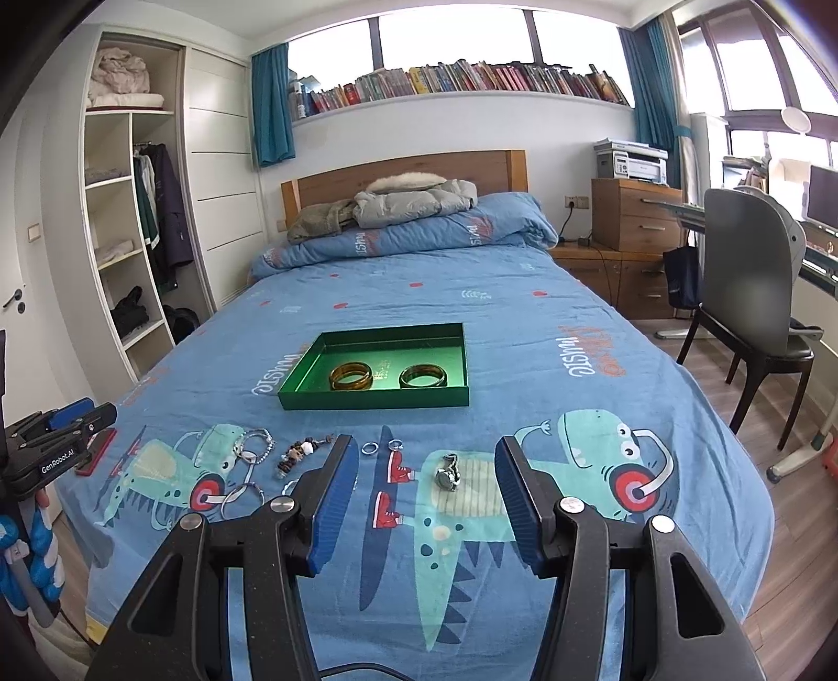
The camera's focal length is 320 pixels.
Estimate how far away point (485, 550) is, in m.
0.27
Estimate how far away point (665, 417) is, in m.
0.36
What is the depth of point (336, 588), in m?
0.25
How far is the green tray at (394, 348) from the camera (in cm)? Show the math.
True span ~ 31.1 cm
Edge pixels: (292, 371), (465, 364)
Apparent span = sqrt((465 - 292)**2 + (371 - 364)**2) = 173 px
Distance = focal length * true span / apparent span = 320 * 31.1 / 173 = 57.5 cm
